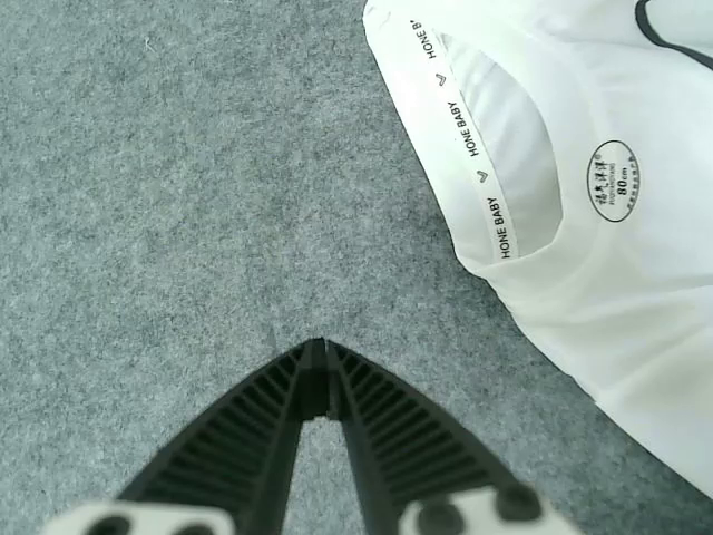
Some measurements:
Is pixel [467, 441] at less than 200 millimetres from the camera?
yes
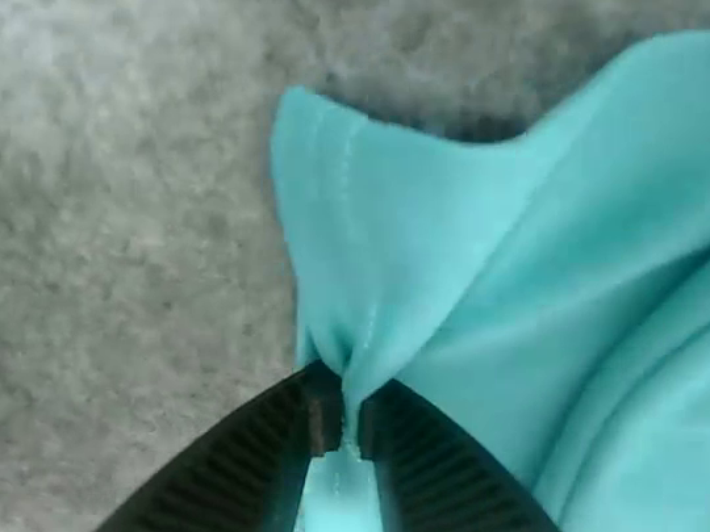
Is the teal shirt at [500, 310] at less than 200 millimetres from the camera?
yes
